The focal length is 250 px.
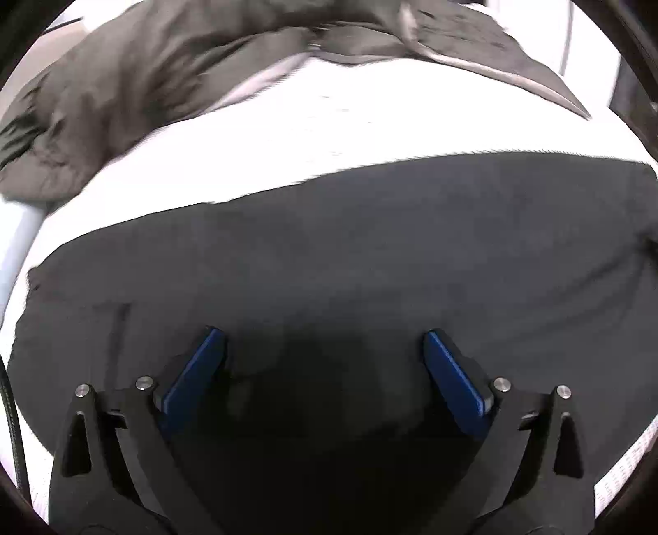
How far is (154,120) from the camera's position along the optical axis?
0.992 ft

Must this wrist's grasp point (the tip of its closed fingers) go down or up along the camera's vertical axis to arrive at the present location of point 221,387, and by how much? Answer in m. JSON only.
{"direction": "down", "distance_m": 0.027}

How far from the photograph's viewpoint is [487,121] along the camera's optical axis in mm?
237

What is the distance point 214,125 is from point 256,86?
0.387ft

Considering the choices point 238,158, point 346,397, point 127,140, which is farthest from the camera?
point 127,140

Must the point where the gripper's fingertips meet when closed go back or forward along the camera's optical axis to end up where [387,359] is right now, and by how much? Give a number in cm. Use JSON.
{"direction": "back", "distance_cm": 2.3}

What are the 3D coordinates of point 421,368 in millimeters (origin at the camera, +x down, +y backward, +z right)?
(49, -102, 46)

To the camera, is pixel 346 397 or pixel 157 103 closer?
pixel 346 397

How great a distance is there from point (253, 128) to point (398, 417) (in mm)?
316

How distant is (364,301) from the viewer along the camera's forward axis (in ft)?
0.41

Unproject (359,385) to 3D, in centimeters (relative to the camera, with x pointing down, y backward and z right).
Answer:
(5.5, -10.3, 1.7)

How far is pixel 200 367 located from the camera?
8.6cm

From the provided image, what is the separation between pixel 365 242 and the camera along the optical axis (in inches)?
5.53

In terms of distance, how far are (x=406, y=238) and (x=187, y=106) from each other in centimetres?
40.0

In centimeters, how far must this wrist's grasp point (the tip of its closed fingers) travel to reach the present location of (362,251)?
4.8

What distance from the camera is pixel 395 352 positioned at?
0.355ft

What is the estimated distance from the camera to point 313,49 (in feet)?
1.29

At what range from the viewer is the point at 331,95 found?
11.77 inches

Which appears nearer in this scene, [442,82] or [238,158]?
[238,158]

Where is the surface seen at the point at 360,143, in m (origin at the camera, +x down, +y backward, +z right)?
(-0.115, -0.222, 0.037)

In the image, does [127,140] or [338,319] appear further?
[127,140]

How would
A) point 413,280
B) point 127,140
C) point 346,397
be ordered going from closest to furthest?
point 346,397 → point 413,280 → point 127,140

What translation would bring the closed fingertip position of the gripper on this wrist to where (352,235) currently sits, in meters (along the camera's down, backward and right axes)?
(-0.051, -0.013, 0.018)

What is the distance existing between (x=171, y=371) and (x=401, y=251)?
0.410 ft

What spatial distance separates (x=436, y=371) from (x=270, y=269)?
0.10m

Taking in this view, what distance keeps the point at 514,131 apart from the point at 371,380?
13.62 inches

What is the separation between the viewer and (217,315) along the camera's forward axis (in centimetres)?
12.8
